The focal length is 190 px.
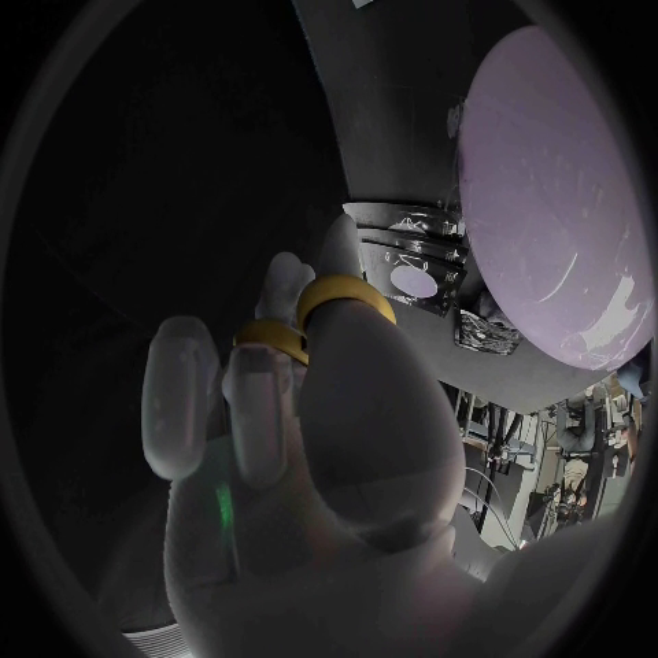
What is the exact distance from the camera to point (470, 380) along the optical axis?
43.4cm

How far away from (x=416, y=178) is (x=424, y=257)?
101 mm

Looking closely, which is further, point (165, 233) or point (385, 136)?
point (165, 233)

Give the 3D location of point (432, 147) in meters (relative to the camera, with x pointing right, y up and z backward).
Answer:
(0.110, 0.146, -0.133)

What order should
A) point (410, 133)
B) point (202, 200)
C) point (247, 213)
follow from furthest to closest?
point (247, 213) > point (202, 200) > point (410, 133)

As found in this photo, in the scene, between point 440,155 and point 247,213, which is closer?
point 440,155

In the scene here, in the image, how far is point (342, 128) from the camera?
0.160 meters

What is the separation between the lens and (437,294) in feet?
0.939

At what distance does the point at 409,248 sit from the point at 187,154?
45.0 cm

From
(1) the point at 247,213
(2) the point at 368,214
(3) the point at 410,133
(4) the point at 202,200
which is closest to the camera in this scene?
(3) the point at 410,133

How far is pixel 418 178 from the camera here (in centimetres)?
16.7

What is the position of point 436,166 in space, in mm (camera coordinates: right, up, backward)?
(120, 137, -146)

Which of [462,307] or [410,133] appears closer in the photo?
[410,133]

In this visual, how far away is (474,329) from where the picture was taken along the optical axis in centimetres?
26.9

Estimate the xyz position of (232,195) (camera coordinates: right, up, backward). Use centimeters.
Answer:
(-21.8, 25.5, -36.8)

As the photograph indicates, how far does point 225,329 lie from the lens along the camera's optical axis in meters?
0.444

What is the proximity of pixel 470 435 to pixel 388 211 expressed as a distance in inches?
49.45

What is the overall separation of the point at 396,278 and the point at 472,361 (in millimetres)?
284

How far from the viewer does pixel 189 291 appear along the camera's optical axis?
34.2 cm

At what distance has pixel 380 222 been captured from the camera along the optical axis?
24.1 cm

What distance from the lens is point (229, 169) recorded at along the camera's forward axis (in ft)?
1.114

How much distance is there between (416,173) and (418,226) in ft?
0.208

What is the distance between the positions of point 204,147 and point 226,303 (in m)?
0.306
